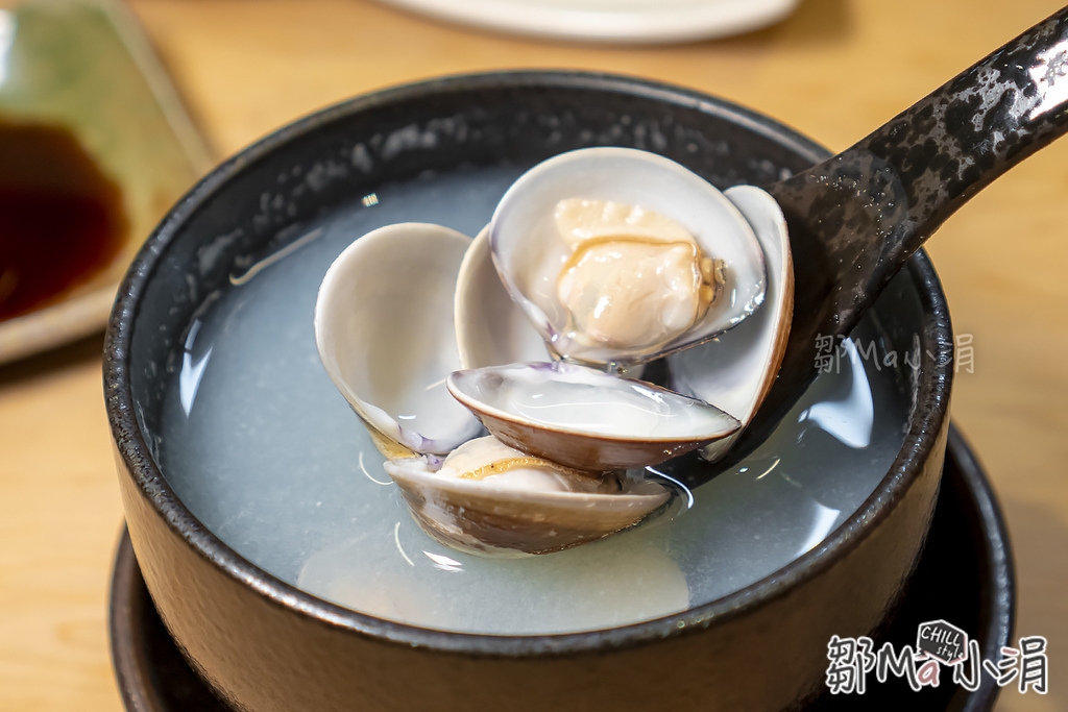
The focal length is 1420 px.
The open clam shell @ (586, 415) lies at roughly 19.9 cm from the camera.
